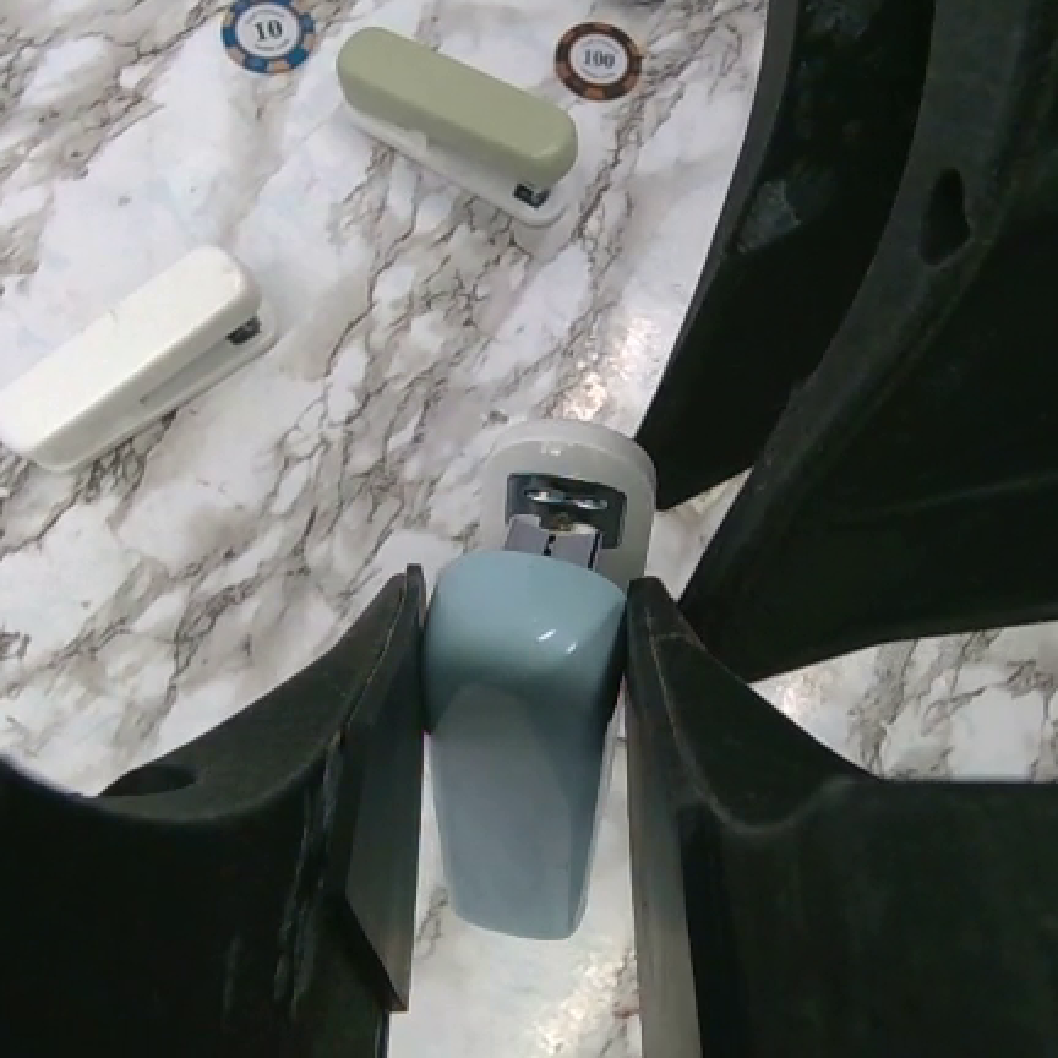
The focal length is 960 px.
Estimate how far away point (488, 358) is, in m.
0.401
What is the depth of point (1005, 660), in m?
0.400
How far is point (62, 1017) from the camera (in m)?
0.048
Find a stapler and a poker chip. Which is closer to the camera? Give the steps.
Stapler: at (194, 322), depth: about 33.9 cm
Poker chip: at (265, 35), depth: about 42.0 cm
Comparison: 33.9 < 42.0
Closer to the camera: stapler
